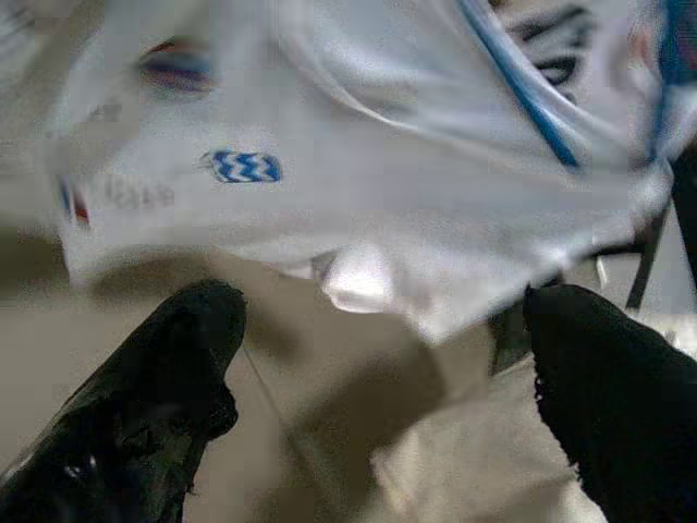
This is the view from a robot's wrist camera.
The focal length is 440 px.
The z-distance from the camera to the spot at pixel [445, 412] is 42.4 centimeters.
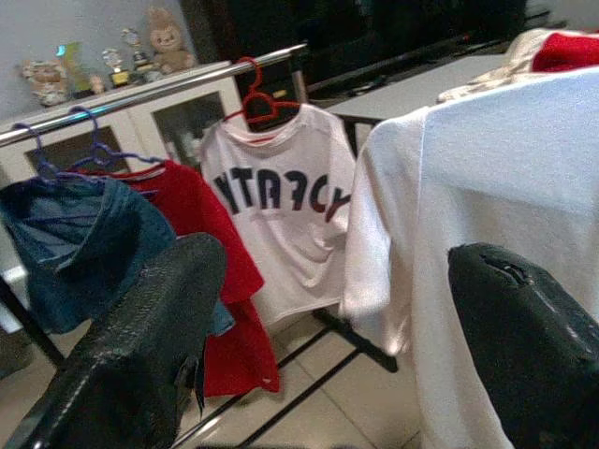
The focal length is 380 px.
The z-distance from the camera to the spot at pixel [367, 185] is 37.7 centimeters.
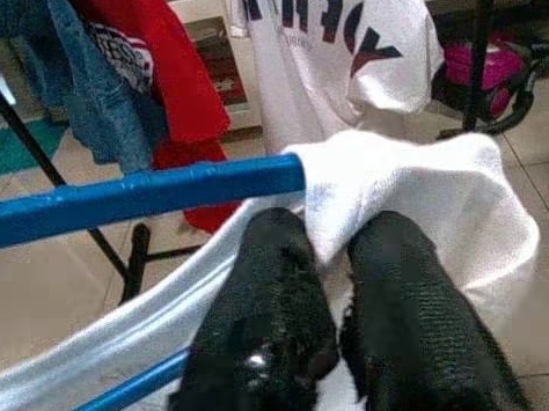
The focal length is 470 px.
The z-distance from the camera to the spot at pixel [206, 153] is 77.4 centimeters.
